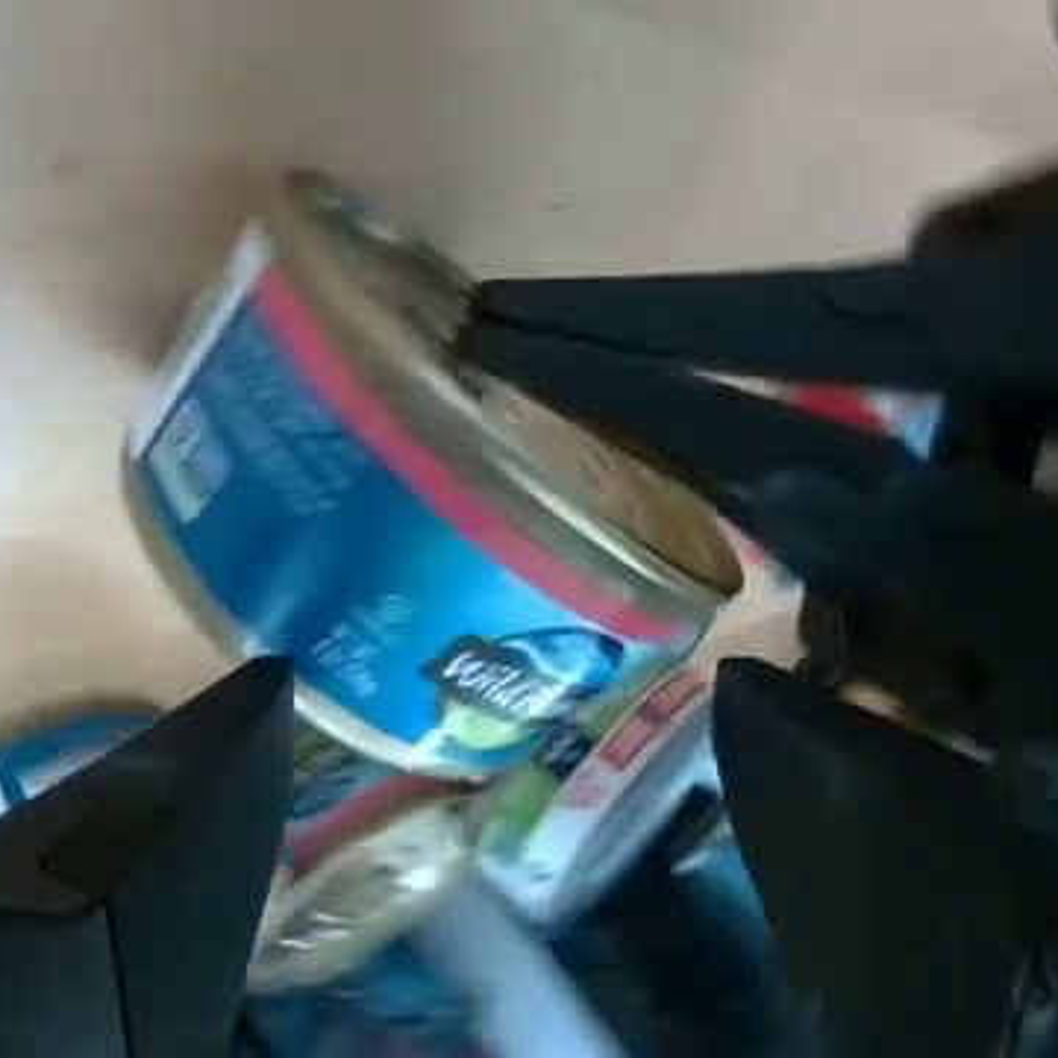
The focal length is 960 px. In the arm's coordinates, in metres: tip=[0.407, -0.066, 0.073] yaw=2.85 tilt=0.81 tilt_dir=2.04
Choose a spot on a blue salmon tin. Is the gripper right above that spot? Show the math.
Blue salmon tin: at (377, 545)
Spot straight below the gripper: (458, 673)
Offset right in the image ≈ -0.002 m
Offset up in the image ≈ 0.012 m
Image right, in the arm's axes = (cos(yaw), sin(yaw)) = (cos(2.85), sin(2.85)) = (-0.958, 0.287)
Image up, in the arm's axes = (-sin(yaw), cos(yaw)) = (-0.287, -0.958)
Move = offset right · image right + offset up · image up = -0.002 · (-0.958, 0.287) + 0.012 · (-0.287, -0.958) = (-0.002, -0.012) m
New position = tip + move = (0.407, -0.066) + (-0.002, -0.012) = (0.405, -0.078) m
Length of the move = √((-0.002)² + (-0.012)²) = 0.012 m
Lined up (within 0.02 m)? 0.012 < 0.02, so yes
